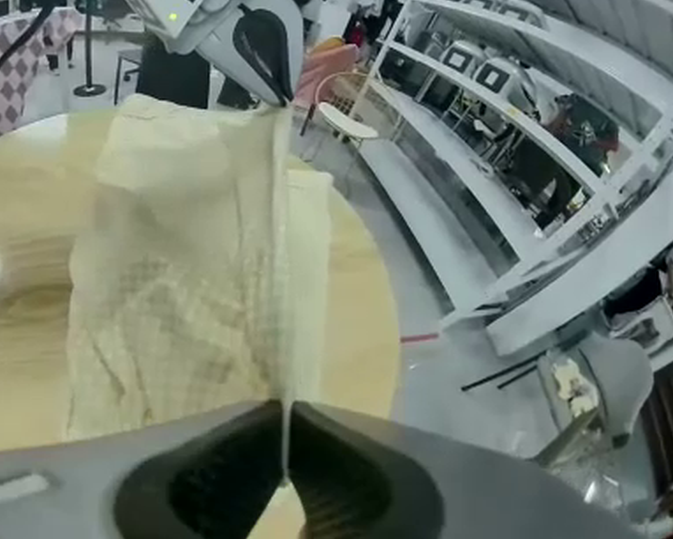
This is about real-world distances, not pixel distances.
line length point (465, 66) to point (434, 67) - 0.22 meters
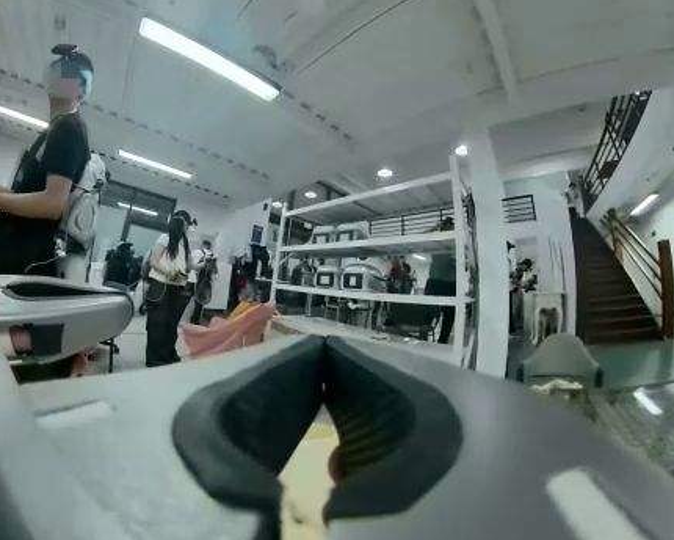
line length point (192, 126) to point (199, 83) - 0.87 meters
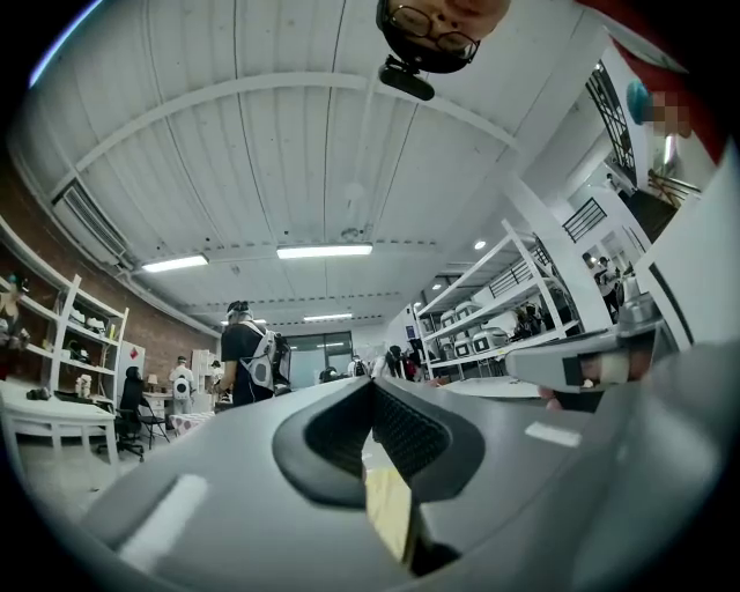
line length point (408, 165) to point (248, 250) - 2.39 meters
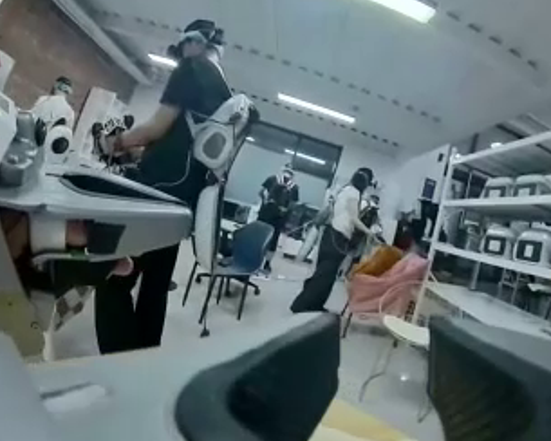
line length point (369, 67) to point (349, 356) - 3.10 meters
